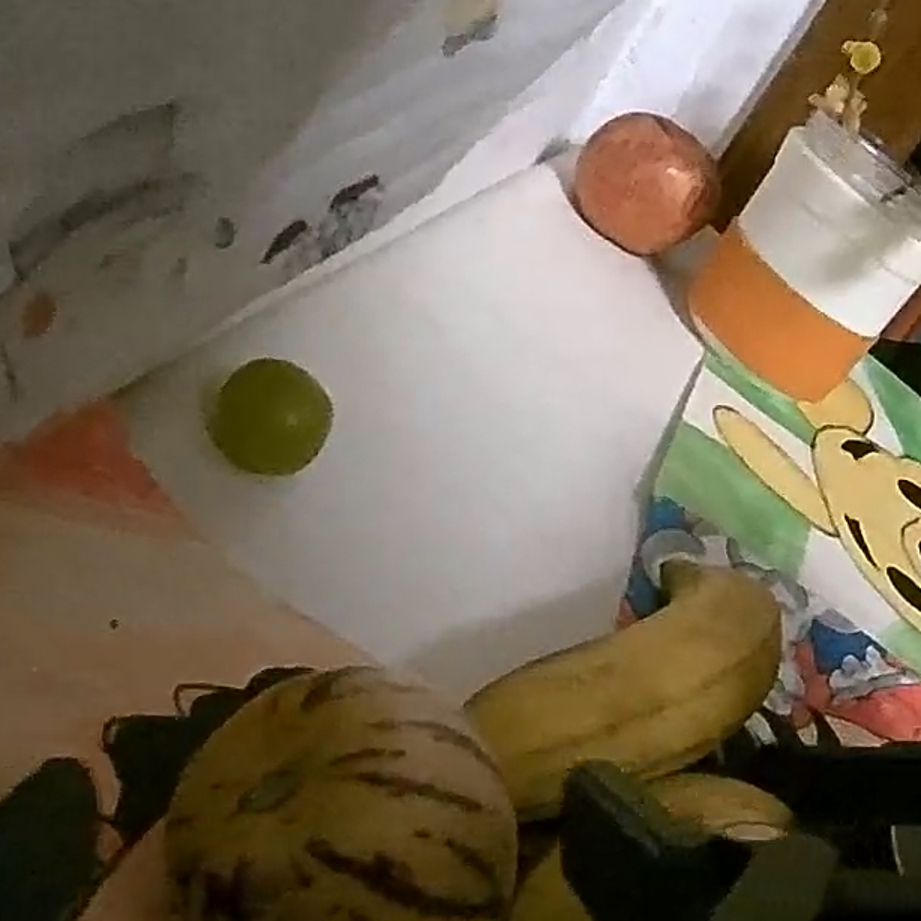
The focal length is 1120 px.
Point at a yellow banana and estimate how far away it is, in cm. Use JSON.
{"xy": [639, 701], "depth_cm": 20.8}
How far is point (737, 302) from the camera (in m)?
0.432
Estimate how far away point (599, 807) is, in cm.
12.0
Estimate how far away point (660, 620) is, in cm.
23.2
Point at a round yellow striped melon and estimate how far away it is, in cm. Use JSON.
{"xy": [339, 822], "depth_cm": 14.4}
